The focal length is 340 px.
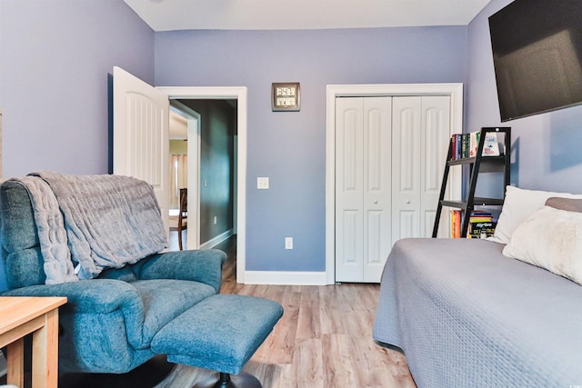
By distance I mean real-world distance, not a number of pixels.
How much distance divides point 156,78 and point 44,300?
2655mm

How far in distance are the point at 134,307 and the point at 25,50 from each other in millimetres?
1544

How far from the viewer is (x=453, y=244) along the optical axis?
1826 millimetres

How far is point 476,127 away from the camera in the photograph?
296 cm

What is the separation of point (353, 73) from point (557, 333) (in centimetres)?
281

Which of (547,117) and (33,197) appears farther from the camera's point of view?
(547,117)

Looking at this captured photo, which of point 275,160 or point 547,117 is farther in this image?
point 275,160

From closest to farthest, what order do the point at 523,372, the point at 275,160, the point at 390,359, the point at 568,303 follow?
the point at 523,372 < the point at 568,303 < the point at 390,359 < the point at 275,160

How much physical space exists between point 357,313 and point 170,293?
147cm

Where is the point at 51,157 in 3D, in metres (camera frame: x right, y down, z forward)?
(-1.44, -0.22, 2.01)

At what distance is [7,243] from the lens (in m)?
1.35

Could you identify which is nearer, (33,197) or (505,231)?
(33,197)

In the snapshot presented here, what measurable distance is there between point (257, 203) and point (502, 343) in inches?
101

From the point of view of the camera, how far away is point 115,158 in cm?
243

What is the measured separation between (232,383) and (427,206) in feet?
8.04

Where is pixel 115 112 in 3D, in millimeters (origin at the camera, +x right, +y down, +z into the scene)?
(-1261, -590, 2418)

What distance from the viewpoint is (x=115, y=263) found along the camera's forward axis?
1658 mm

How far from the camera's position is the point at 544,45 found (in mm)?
1700

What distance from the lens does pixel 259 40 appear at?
321cm

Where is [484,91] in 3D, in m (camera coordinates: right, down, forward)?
(1.62, -0.86, 2.82)

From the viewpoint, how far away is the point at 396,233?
10.7ft

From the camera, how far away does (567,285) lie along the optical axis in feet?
3.75

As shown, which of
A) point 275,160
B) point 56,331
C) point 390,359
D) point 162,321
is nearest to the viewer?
point 56,331
